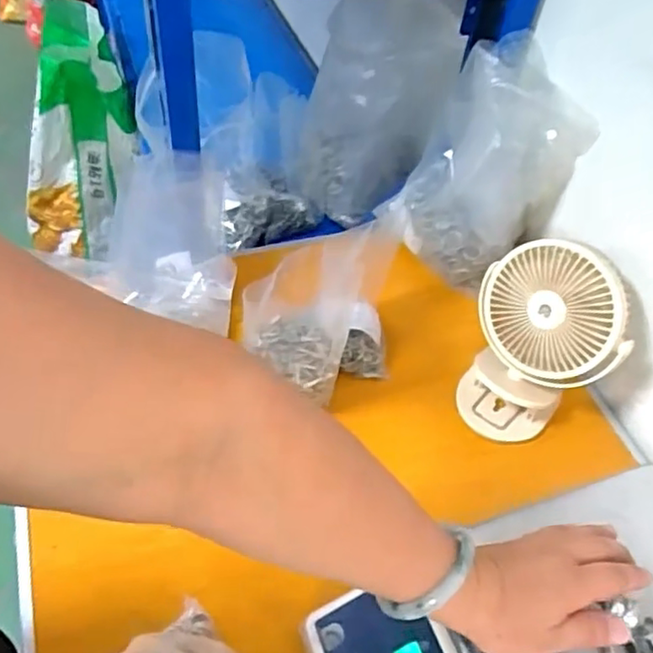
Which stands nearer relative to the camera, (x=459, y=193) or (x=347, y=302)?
(x=347, y=302)

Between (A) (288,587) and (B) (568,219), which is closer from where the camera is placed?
(A) (288,587)

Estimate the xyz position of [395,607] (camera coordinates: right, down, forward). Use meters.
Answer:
(0.040, 0.164, 0.362)

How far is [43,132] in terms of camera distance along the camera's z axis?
1268 mm

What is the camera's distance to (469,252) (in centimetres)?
74.7

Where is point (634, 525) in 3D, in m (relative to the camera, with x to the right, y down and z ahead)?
(0.236, 0.153, 0.478)

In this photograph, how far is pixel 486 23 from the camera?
73.0 centimetres

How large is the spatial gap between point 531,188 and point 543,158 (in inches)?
1.42

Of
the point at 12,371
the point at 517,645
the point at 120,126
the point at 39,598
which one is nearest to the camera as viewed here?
the point at 12,371

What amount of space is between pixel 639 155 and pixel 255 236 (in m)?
0.56

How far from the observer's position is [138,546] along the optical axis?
549 mm

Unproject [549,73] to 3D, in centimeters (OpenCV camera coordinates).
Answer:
(23.6, -26.7, 65.9)

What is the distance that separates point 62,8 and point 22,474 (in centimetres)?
137.8

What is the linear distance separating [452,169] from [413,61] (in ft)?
0.58

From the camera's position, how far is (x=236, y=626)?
534mm

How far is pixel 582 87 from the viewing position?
636 millimetres

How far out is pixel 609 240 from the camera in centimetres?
67.3

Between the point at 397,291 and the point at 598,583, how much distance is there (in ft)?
1.44

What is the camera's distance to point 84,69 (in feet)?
3.82

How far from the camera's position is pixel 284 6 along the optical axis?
126.0cm

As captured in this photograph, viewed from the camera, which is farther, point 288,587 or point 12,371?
point 288,587

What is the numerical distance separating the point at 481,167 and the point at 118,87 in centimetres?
81.6

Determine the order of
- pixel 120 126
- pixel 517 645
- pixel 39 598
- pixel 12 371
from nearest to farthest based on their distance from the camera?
1. pixel 12 371
2. pixel 517 645
3. pixel 39 598
4. pixel 120 126
